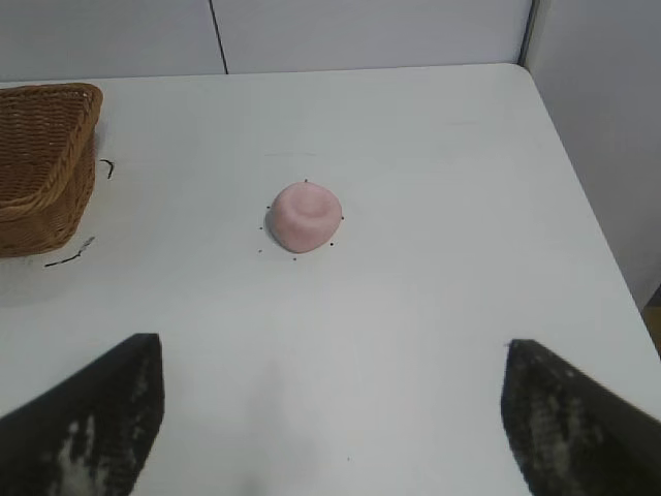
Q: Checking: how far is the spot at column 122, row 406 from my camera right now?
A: 0.100 metres
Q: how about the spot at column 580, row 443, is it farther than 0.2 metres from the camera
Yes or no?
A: no
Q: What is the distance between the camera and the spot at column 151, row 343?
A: 0.113 metres
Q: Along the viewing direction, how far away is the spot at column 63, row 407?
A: 0.085 metres
